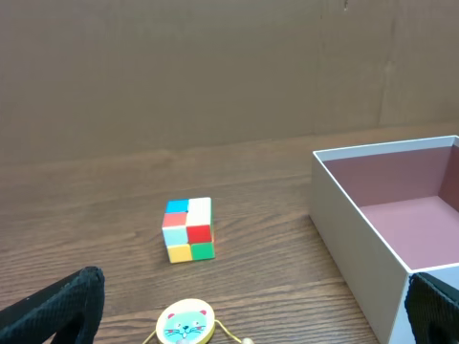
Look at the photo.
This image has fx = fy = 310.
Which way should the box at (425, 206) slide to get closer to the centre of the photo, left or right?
left
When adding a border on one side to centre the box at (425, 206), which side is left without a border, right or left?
left
